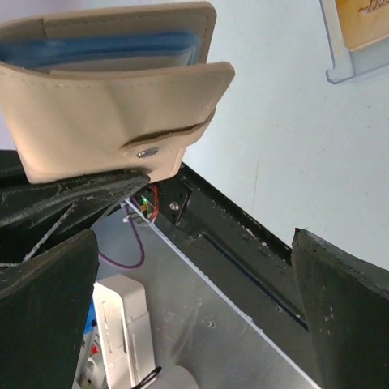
<question>Relative to the hand, does the card holder at (x=109, y=121) fall on the left or right? Answer in a sentence.</question>
<answer>From the hand's current position, the card holder at (x=109, y=121) is to the left.</answer>
<question>In gripper-forward terms, how far away is the card holder at (x=109, y=121) from the tips? Answer in a sentence.</question>
<answer>Along where the gripper points, the separation between its tips and the card holder at (x=109, y=121) is 0.8 inches.</answer>
